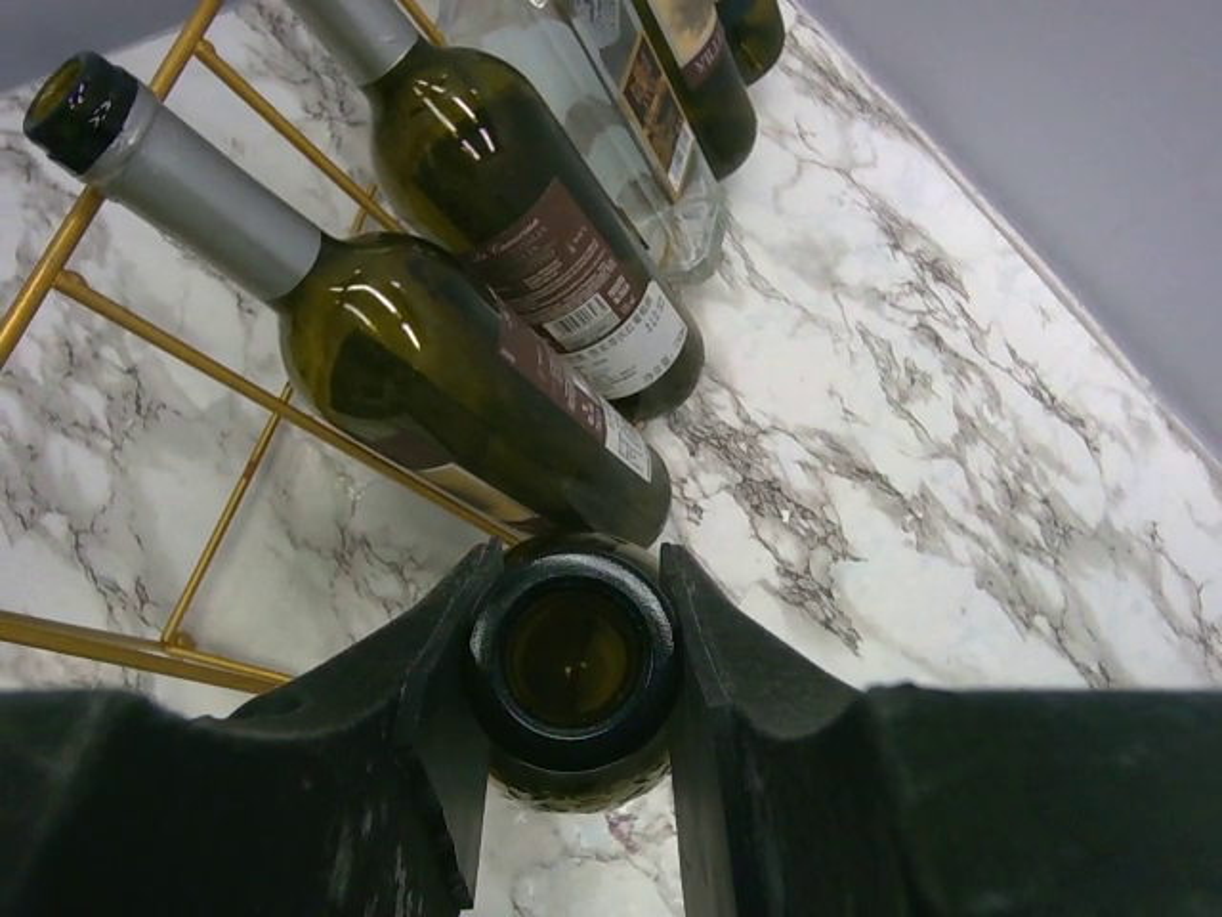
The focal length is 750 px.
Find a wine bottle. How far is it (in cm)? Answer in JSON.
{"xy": [575, 658], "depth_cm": 12.4}
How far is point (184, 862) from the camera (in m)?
0.047
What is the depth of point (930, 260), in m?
0.546
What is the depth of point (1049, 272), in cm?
57.5
